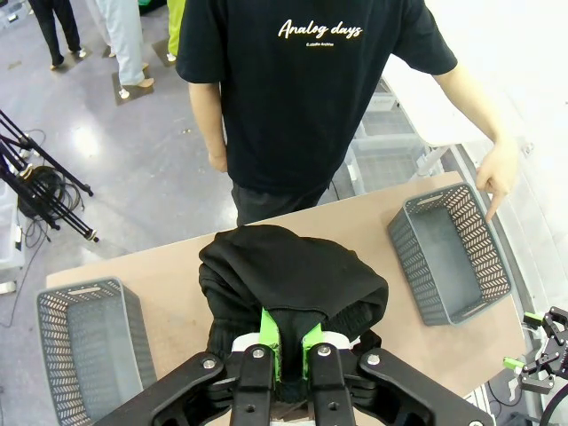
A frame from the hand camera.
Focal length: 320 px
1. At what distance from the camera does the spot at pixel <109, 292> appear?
0.63 m
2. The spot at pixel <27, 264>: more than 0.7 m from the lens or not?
Yes
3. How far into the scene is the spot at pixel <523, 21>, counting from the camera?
1.14 m
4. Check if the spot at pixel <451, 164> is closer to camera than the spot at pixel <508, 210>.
No
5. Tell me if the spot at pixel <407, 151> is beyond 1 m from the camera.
Yes
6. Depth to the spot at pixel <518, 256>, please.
1.64 m
